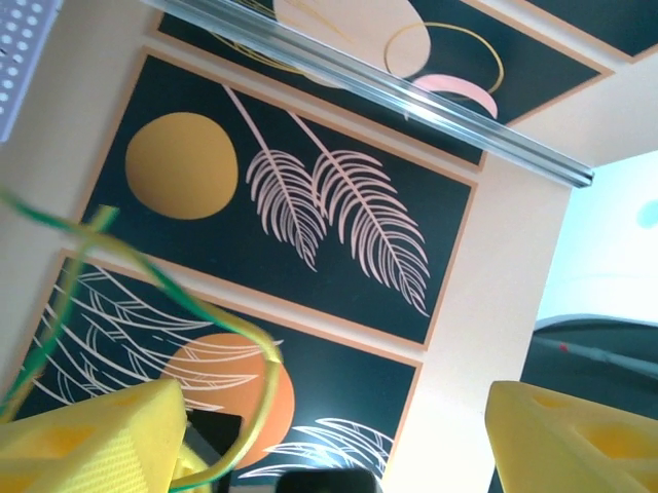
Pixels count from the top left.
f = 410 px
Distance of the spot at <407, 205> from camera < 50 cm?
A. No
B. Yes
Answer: A
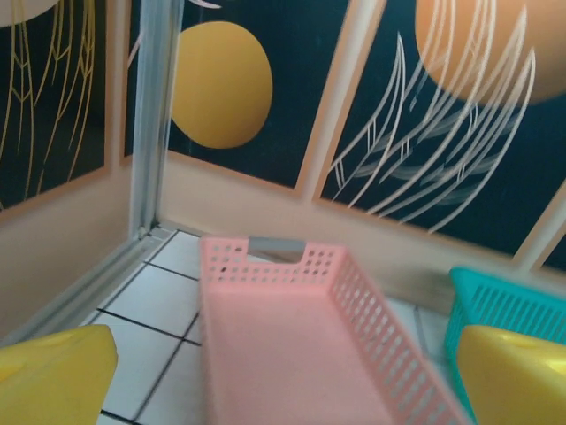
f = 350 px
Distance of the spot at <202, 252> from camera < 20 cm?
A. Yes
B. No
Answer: B
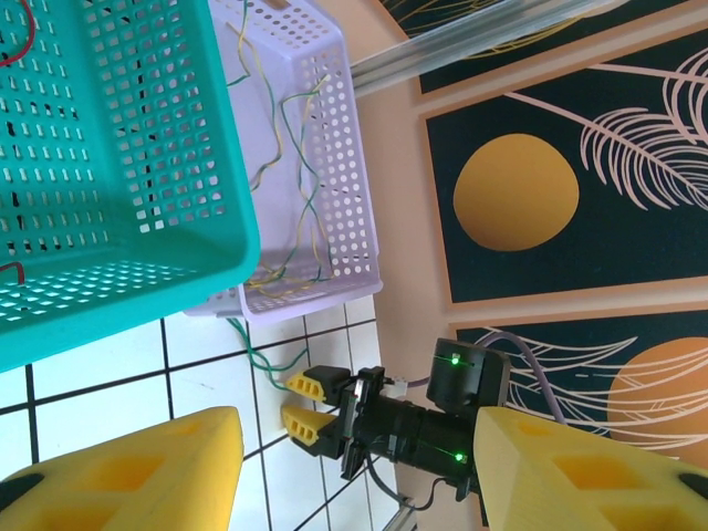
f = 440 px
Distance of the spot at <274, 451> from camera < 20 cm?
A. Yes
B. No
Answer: B
